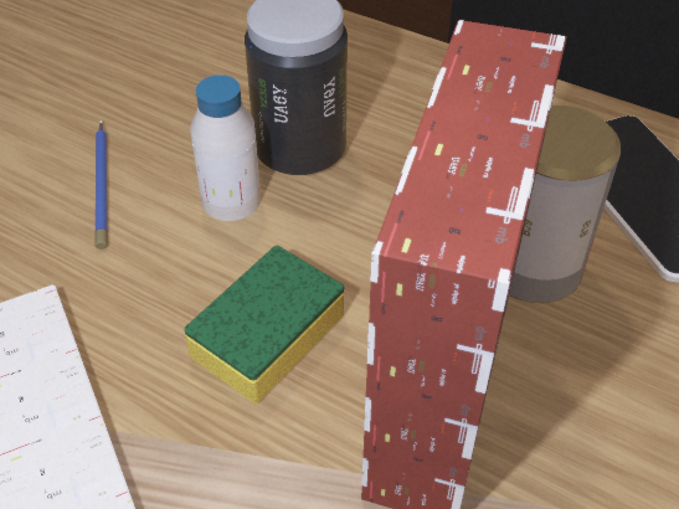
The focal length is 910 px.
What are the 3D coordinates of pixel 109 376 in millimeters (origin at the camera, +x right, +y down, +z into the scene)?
(-148, 79, 583)

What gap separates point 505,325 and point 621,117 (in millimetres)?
231

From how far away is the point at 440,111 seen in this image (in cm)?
42.5

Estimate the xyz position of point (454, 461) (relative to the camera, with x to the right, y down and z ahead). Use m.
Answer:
(0.058, 0.104, 0.466)

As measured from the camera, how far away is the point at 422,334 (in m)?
0.397

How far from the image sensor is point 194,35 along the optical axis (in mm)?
830

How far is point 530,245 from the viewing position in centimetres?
58.1

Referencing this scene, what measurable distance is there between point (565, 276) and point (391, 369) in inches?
8.66

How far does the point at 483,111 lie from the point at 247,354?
8.65 inches

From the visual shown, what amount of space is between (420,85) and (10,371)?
41.2 cm

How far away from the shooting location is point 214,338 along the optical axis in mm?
564

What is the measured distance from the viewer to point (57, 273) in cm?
64.0

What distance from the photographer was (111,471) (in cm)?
52.1

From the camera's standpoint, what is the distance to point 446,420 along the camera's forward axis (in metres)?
0.441

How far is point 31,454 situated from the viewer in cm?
52.7

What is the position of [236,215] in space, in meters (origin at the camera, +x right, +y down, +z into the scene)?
(-0.076, -0.029, 0.671)
